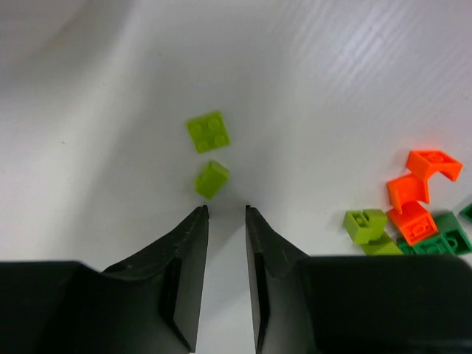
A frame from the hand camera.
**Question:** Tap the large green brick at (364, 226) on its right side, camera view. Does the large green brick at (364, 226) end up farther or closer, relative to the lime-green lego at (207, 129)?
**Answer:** closer

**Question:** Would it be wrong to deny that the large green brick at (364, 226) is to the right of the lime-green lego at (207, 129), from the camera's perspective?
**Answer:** yes

